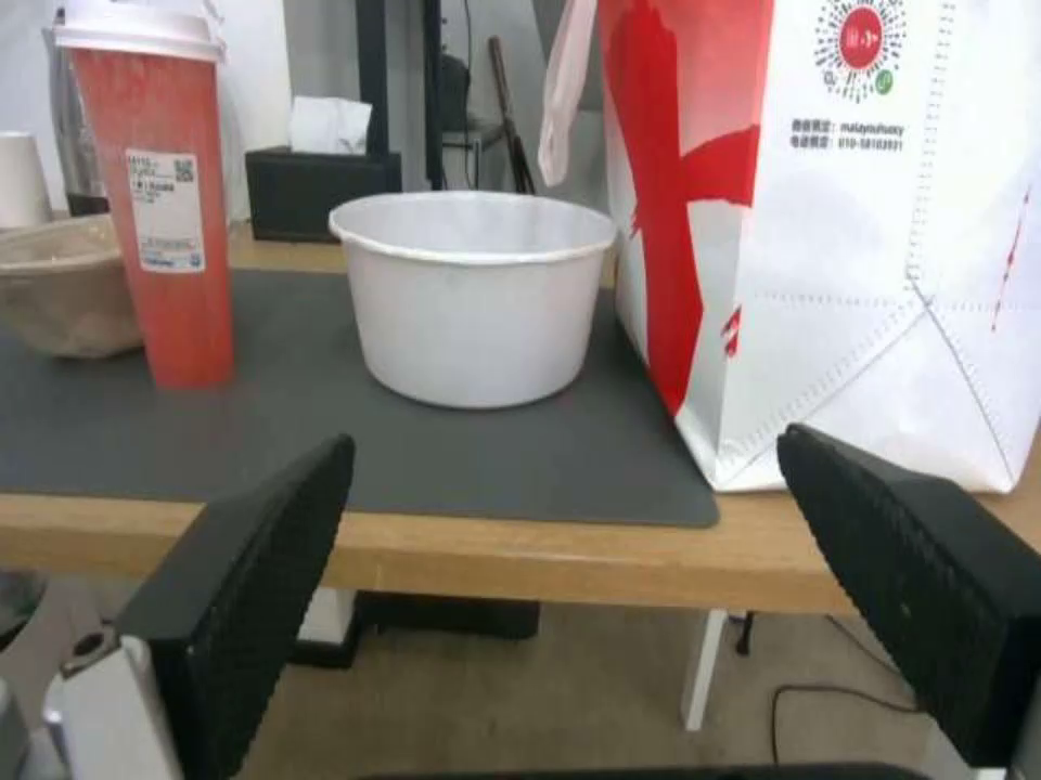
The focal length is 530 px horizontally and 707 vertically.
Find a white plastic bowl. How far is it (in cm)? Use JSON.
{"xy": [474, 294], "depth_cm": 34.4}
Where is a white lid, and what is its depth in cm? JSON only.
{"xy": [139, 33], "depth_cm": 30.7}
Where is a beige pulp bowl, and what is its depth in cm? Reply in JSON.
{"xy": [60, 284], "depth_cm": 37.2}
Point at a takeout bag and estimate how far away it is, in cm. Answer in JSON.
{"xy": [857, 232], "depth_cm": 28.5}
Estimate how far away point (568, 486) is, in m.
0.32
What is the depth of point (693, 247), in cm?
31.5
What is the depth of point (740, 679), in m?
1.31
